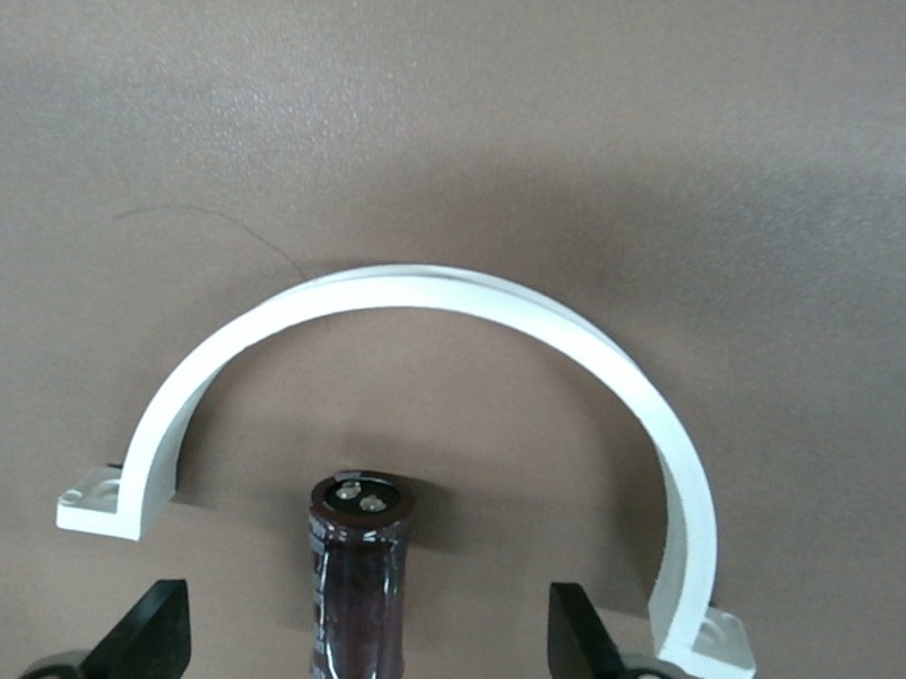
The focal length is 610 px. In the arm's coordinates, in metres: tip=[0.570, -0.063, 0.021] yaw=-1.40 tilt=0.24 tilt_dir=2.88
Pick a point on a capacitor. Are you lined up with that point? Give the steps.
Capacitor: at (360, 585)
Spot straight below the gripper: (370, 609)
Error right in the picture ≈ -0.003 m
Error up in the picture ≈ 0.008 m
Picture right, in the arm's axes = (cos(yaw), sin(yaw)) = (cos(-1.40), sin(-1.40)) = (0.170, -0.985)
Picture up, in the arm's axes = (-sin(yaw), cos(yaw)) = (0.985, 0.170)
Move = error right × picture right + error up × picture up = -0.003 × (0.170, -0.985) + 0.008 × (0.985, 0.170) = (0.007, 0.004) m
Target = tip + move = (0.570, -0.063) + (0.007, 0.004) = (0.577, -0.059) m
Length of the move = √(0.007² + 0.004²) = 0.008 m
Lined up (within 0.02 m)? 0.008 < 0.02, so yes
